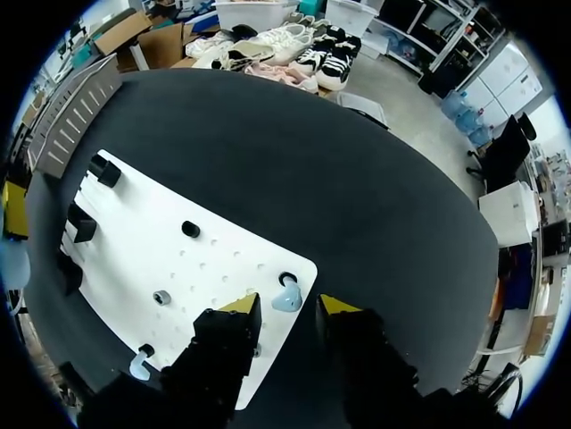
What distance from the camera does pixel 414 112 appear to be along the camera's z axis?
1.33 metres

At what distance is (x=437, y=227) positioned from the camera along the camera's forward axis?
17.2cm

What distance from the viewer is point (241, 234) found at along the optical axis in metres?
0.14

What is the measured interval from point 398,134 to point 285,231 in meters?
1.55

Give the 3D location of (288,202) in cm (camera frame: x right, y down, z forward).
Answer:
(-0.1, -1.8, 15.5)

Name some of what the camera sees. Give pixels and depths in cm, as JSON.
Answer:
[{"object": "light blue earbud", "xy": [287, 298], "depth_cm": 10.2}]

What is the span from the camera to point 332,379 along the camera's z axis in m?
0.12

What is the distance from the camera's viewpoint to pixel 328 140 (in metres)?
0.17

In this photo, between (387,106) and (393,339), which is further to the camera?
(387,106)

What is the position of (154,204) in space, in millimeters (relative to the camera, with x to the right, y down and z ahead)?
(-116, -17, 132)

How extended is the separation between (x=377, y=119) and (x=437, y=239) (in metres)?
1.35

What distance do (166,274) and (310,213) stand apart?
0.13 m

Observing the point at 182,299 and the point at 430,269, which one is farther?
the point at 430,269

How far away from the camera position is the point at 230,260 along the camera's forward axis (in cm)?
13.2

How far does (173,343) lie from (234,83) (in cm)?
28.6

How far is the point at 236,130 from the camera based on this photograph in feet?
0.54

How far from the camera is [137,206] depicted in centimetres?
13.0
